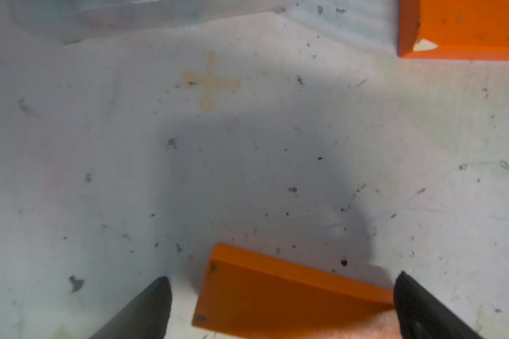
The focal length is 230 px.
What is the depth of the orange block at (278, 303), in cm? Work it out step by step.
Real size: about 6.4 cm
Edges: (202, 283), (354, 324)
Apparent size = sqrt((354 - 202)^2 + (324 - 283)^2) = 157 px
Depth = focal length * real size / apparent size = 230 * 6.4 / 157 = 9.4 cm
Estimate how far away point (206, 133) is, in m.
0.097
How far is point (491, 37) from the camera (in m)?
0.090
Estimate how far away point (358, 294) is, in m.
0.095
